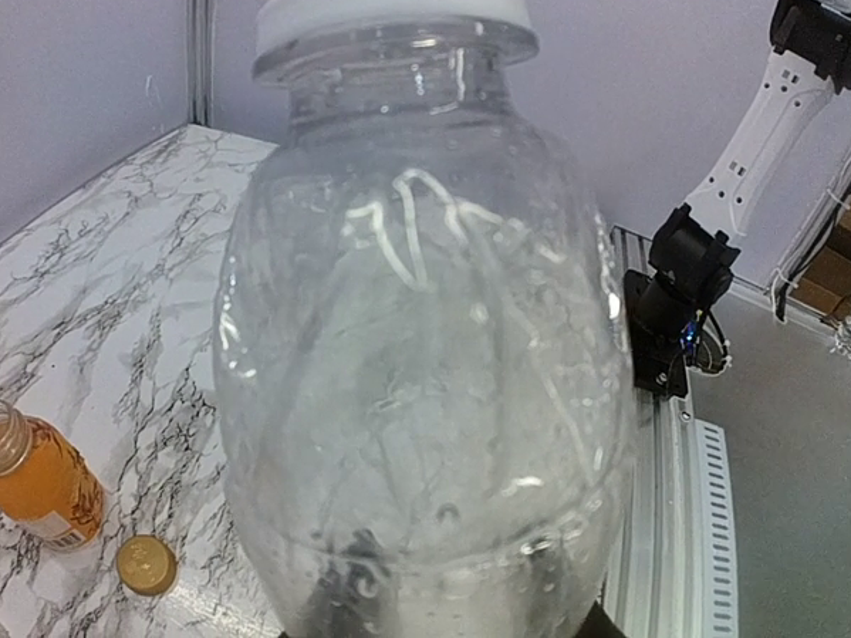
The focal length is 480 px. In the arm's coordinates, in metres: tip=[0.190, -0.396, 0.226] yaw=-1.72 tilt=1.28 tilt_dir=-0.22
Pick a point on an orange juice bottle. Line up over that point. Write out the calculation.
Orange juice bottle: pixel (41, 475)
Going straight down, the gripper lands: below the picture
Error right in the picture ~ -0.197 m
Error up in the picture ~ 0.043 m
Picture right, in the arm's axes = (cos(yaw), sin(yaw)) = (cos(-1.72), sin(-1.72)) = (-0.149, -0.989)
Picture up, in the arm's axes = (-sin(yaw), cos(yaw)) = (0.989, -0.149)
Move = error right * picture right + error up * picture up = -0.197 * (-0.149, -0.989) + 0.043 * (0.989, -0.149) = (0.072, 0.188) m
New position = tip + move = (0.190, -0.396) + (0.072, 0.188) = (0.262, -0.208) m
Length of the move = sqrt(0.072**2 + 0.188**2) = 0.201 m
Already lined up (within 0.02 m)? 0.201 >= 0.02, so no
